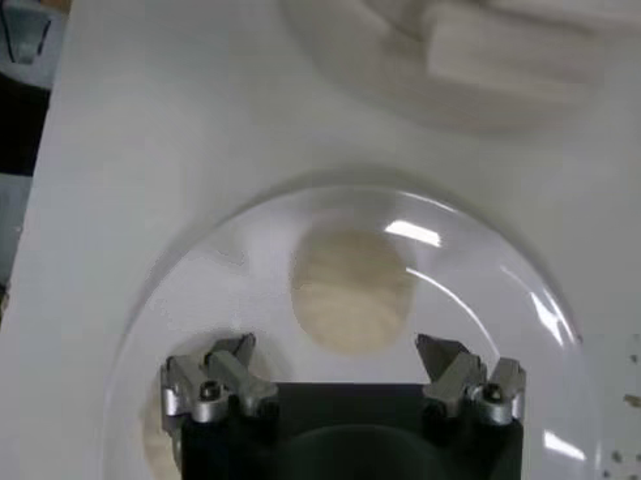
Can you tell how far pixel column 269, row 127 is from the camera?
0.313 m
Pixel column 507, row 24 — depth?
0.181 m
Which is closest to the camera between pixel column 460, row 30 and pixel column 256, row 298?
pixel column 460, row 30
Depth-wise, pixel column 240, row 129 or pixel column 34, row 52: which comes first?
pixel column 240, row 129
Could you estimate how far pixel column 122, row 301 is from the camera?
0.288 m
